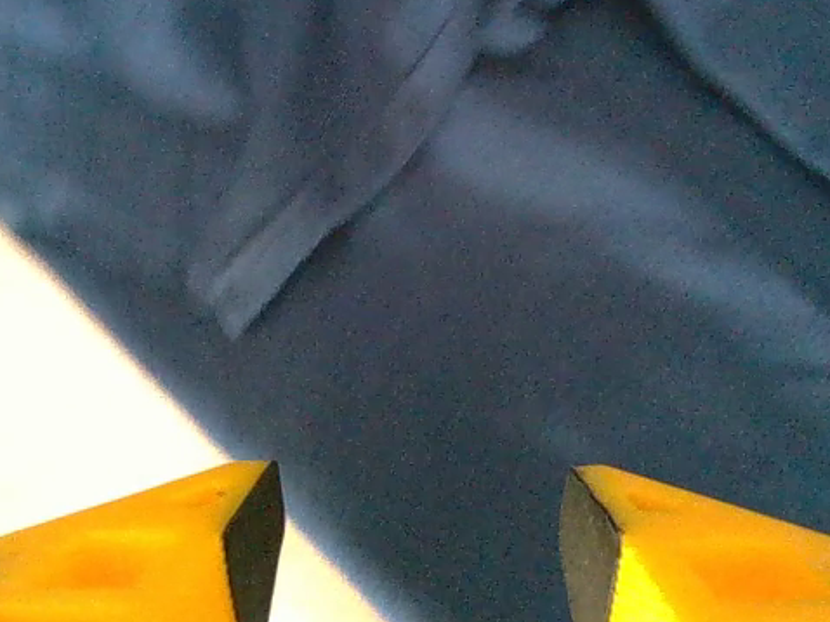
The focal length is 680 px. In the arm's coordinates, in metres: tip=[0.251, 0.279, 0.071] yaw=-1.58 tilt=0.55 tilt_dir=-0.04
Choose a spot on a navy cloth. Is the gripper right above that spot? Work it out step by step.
Navy cloth: at (480, 165)
Where the gripper would land: (416, 428)
Offset right in the image: about 0.013 m
Offset up in the image: about 0.058 m
Image right, in the arm's axes = (cos(yaw), sin(yaw)) = (cos(-1.58), sin(-1.58)) = (-0.009, -1.000)
Image up, in the arm's axes = (-sin(yaw), cos(yaw)) = (1.000, -0.009)
Move = offset right * image right + offset up * image up = 0.013 * (-0.009, -1.000) + 0.058 * (1.000, -0.009) = (0.058, -0.014) m
Goal = tip + move = (0.251, 0.279) + (0.058, -0.014) = (0.309, 0.265) m
Distance to move = sqrt(0.058^2 + (-0.014)^2) = 0.060 m
Lined up (within 0.02 m)? 0.060 >= 0.02, so no
